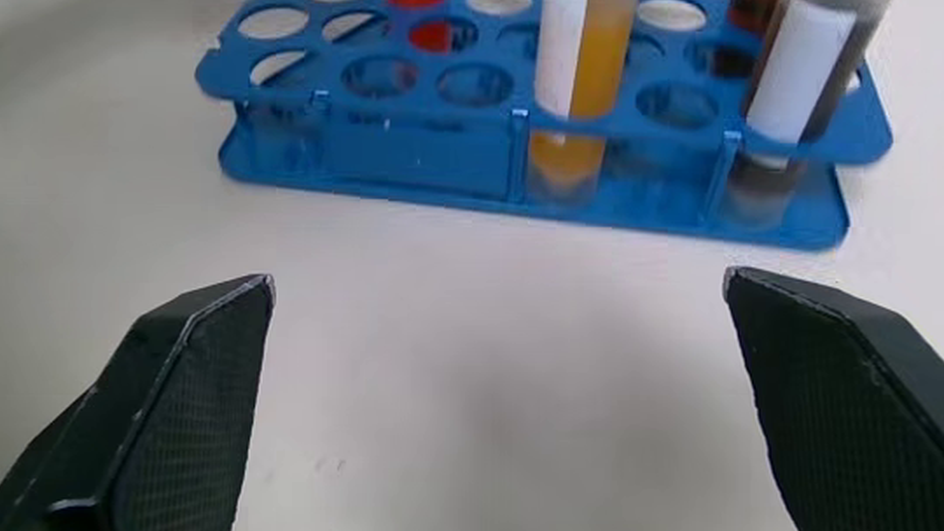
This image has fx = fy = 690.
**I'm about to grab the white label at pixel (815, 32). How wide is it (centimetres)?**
roughly 1.8 cm

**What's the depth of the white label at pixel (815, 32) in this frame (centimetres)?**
roughly 19.4 cm

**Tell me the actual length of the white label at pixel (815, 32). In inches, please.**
roughly 1.7 in

